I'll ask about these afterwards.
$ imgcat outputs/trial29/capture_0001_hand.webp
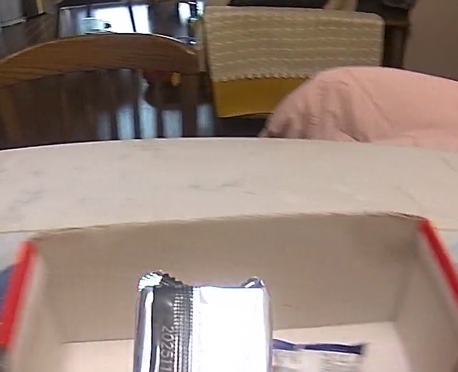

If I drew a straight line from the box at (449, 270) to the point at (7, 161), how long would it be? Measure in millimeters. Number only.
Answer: 557
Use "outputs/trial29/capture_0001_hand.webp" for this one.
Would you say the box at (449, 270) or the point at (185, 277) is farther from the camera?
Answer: point at (185, 277)
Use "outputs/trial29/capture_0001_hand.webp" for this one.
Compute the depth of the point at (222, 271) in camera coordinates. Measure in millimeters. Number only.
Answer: 356
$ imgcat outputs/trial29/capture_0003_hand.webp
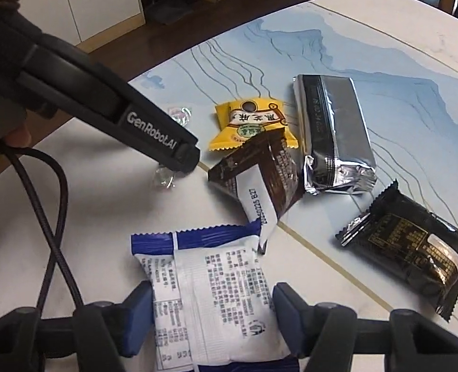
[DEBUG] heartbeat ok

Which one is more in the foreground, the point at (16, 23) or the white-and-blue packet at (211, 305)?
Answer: point at (16, 23)
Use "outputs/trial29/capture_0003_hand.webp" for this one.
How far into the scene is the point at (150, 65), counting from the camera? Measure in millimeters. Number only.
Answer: 1629
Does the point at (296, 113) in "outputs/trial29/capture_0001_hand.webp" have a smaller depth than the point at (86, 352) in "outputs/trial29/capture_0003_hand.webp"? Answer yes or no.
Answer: No
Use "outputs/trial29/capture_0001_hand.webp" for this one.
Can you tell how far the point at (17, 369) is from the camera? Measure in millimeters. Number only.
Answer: 253
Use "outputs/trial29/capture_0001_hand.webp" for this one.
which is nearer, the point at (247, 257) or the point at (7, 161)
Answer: point at (247, 257)
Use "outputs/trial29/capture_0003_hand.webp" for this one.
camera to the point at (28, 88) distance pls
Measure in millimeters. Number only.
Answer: 102
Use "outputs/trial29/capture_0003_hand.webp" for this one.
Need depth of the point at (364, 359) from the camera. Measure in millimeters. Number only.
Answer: 156
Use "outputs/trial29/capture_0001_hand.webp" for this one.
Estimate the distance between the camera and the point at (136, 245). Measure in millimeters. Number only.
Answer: 337
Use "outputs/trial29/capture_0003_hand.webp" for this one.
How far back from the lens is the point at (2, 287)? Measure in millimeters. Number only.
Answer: 187
